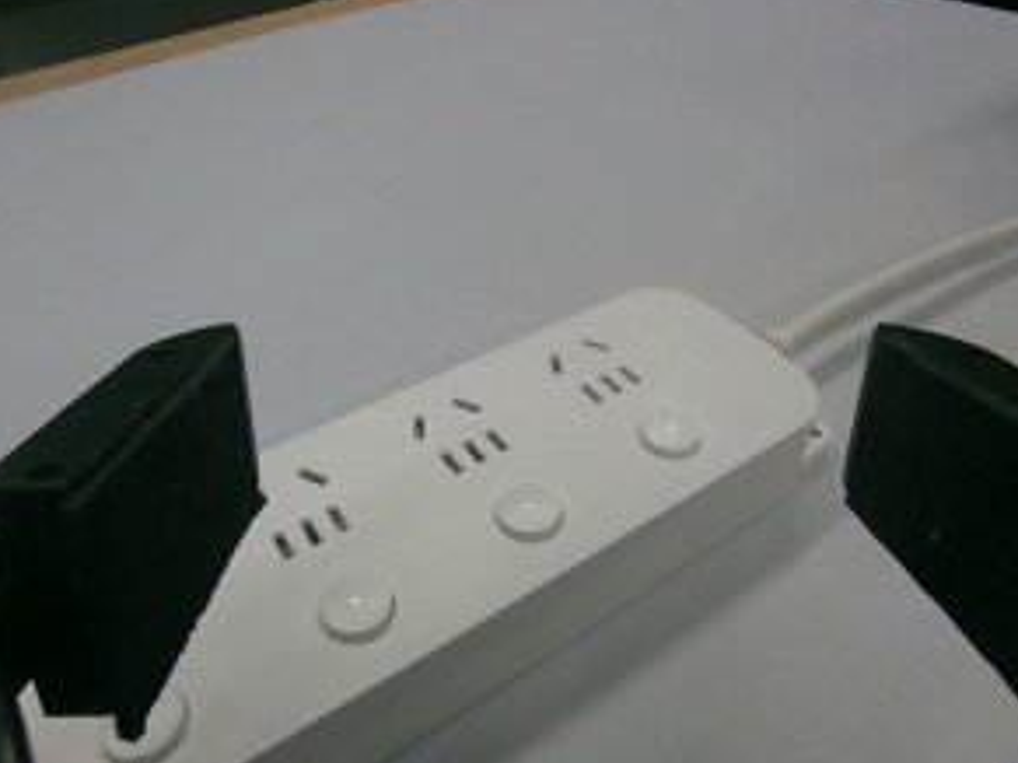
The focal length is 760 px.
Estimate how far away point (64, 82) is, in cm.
47.8
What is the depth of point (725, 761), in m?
0.159
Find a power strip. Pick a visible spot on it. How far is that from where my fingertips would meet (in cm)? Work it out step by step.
Where the fingertips would meet: at (534, 366), depth ≈ 10.8 cm
Power strip: at (509, 495), depth ≈ 17.1 cm
Forward = object depth − fingertip depth = 17.1 − 10.8 = 6.3 cm
Right of the fingertips ≈ -0.3 cm
Down from the fingertips ≈ 2.6 cm
Straight-line distance = √(forward² + right² + down²) = √(6.3² + (-0.3)² + 2.6²) = 6.8 cm
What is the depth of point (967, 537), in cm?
8.3
